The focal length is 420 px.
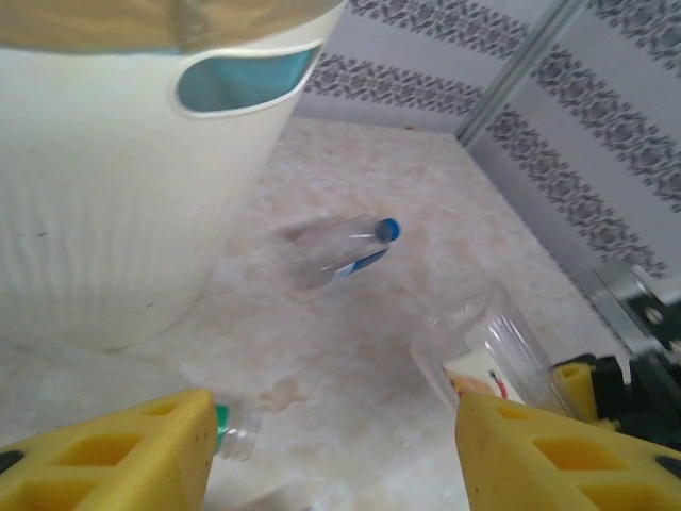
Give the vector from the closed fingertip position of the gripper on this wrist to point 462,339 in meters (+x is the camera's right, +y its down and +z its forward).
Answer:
(0.067, 0.008, 0.125)

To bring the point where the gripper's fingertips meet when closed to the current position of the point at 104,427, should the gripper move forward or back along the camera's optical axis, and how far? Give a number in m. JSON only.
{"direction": "back", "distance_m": 0.022}

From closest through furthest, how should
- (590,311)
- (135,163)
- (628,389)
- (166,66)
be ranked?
(166,66)
(135,163)
(628,389)
(590,311)

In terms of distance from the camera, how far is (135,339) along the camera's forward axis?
33.9 centimetres

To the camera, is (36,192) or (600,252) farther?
(600,252)

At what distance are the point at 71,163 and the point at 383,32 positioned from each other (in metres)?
0.597

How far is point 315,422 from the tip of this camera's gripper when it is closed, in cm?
30.3

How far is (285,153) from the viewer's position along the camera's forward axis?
60.3 centimetres

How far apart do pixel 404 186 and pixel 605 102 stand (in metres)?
0.389

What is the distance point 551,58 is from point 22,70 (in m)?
0.883

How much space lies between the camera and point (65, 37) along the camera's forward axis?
0.130m

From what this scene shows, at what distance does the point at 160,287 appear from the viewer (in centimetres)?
28.4

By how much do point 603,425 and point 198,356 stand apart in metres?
0.300

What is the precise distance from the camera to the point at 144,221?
8.34 inches

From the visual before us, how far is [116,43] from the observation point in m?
0.135

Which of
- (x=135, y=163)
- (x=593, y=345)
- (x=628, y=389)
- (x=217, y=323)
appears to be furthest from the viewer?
(x=593, y=345)

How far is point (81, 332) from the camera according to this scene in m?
0.297

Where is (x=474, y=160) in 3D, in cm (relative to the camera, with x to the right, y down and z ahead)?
(29.4, -20.6, 87.2)

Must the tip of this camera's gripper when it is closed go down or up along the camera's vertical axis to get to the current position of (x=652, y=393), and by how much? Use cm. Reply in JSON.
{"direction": "down", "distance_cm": 3.4}

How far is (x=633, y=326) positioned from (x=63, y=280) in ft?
0.994

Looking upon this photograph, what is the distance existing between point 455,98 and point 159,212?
77.8cm

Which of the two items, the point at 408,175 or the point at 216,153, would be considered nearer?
the point at 216,153

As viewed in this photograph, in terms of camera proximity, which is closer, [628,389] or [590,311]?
[628,389]

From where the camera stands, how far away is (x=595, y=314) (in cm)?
69.7

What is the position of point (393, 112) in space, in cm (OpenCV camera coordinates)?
(11.3, -27.8, 79.3)

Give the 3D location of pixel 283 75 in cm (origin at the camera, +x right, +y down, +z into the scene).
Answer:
(-2.3, -8.6, 19.4)

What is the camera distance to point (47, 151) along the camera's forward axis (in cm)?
16.4
